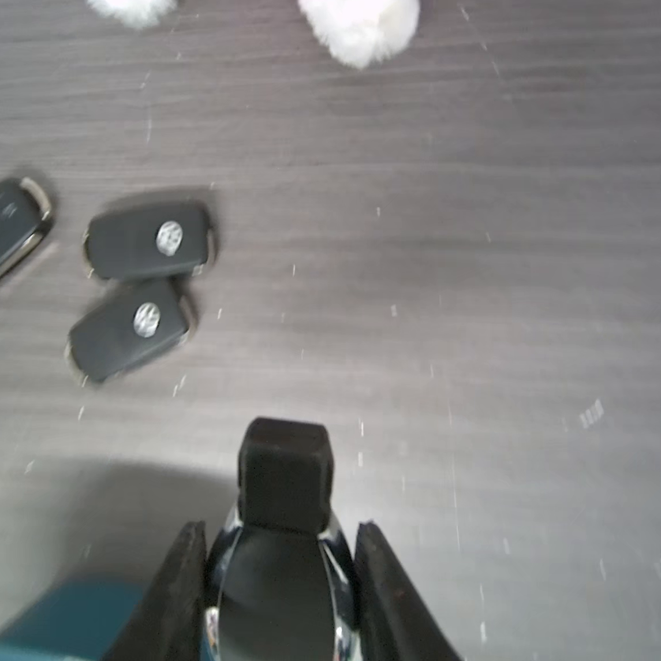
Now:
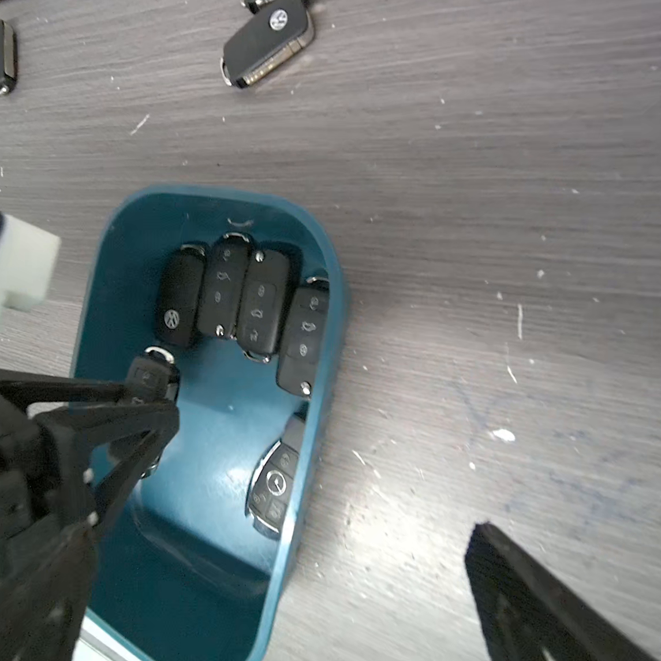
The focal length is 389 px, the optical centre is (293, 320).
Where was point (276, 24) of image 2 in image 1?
[143, 329]
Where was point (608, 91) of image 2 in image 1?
[528, 439]
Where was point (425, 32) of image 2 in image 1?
[334, 341]
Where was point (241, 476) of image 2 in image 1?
out of view
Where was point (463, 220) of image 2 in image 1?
hidden
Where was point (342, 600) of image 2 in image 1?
out of view
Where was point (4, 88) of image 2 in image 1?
out of view
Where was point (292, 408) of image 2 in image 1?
out of view
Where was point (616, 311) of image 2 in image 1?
out of view
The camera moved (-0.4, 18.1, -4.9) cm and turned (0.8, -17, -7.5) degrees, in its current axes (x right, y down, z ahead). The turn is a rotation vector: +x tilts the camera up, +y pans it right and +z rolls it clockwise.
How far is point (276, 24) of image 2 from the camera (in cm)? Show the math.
Match in image 1: (143, 329)
Lens distortion: small, but non-square pixels can throw off triangulation
Depth ≈ 25.8 cm
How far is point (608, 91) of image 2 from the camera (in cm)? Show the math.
Match in image 1: (528, 439)
Lens distortion: small, but non-square pixels can throw off triangulation
Depth ≈ 19.5 cm
